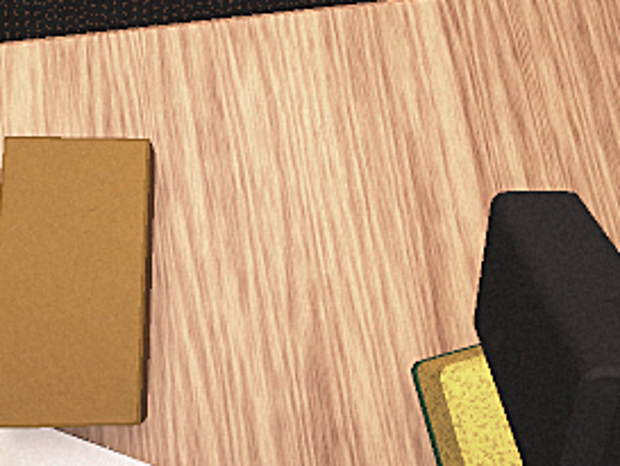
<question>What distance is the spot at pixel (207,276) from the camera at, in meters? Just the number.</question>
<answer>0.228</answer>
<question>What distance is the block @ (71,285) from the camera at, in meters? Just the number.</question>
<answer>0.199</answer>
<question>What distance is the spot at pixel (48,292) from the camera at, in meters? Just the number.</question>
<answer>0.198</answer>
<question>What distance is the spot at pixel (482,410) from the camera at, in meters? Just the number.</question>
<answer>0.196</answer>
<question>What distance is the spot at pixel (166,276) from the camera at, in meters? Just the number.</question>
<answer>0.226</answer>
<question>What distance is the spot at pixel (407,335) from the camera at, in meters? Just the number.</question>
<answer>0.233</answer>
